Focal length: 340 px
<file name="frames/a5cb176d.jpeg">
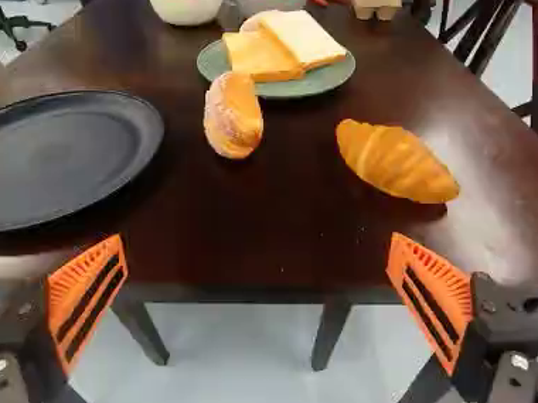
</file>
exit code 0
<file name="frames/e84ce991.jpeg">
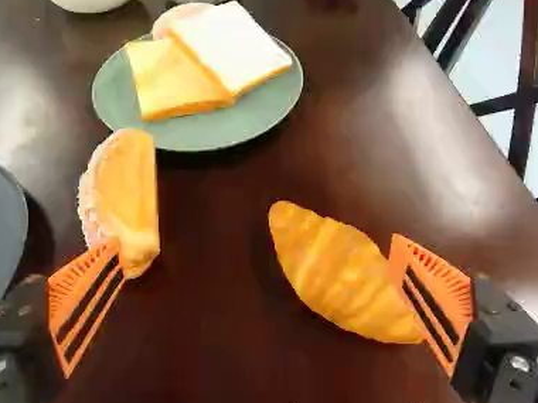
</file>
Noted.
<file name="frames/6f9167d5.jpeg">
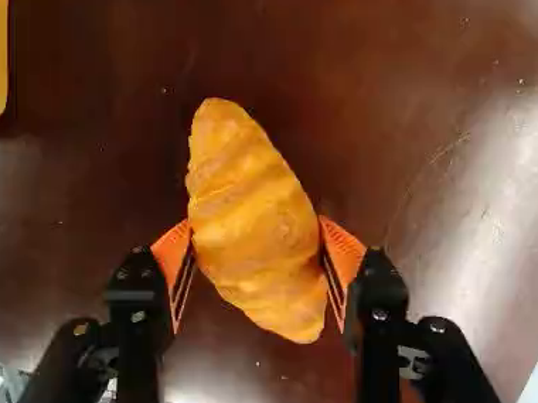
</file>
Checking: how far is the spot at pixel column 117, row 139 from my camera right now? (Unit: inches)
7.4
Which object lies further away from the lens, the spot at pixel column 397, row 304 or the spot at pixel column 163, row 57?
spot at pixel column 163, row 57
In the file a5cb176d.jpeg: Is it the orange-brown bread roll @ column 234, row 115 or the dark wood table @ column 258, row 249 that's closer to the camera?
dark wood table
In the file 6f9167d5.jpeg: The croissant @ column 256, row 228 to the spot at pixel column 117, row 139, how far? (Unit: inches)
3.9
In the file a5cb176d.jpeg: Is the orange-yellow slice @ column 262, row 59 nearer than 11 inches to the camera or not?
No.
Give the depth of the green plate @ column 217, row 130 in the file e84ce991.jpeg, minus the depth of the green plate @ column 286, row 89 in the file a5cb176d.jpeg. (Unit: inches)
-4.9
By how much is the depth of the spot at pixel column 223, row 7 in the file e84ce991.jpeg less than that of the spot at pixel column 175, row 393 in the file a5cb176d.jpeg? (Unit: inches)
17.9
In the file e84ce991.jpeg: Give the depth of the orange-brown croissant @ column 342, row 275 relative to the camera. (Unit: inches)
9.4
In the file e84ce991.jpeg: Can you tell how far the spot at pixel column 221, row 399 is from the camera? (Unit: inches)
9.2
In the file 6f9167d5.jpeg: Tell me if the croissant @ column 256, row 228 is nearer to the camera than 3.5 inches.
No.
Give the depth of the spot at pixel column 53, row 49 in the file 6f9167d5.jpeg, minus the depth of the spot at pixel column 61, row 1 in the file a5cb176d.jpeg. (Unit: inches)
-120.3
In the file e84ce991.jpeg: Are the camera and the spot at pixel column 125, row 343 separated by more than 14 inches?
No.
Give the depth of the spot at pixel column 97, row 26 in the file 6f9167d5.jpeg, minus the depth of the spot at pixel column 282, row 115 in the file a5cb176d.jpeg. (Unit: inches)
-11.1
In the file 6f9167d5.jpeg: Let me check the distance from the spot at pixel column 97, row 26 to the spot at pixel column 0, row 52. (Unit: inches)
2.0
